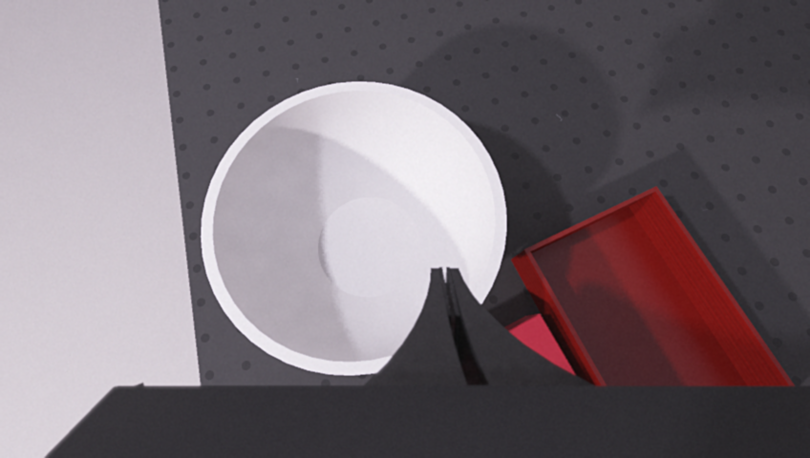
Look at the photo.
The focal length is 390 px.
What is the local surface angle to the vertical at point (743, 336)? Roughly 0 degrees
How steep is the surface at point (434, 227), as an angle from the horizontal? Roughly 40 degrees
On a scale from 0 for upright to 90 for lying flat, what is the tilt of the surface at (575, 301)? Roughly 90 degrees
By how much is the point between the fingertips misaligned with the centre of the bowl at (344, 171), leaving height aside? Roughly 5.0 cm
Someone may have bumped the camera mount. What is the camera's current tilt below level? Roughly 75 degrees
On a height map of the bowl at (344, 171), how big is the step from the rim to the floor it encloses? Roughly 6.2 cm
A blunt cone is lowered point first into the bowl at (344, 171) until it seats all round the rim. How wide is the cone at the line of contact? Roughly 12.0 cm
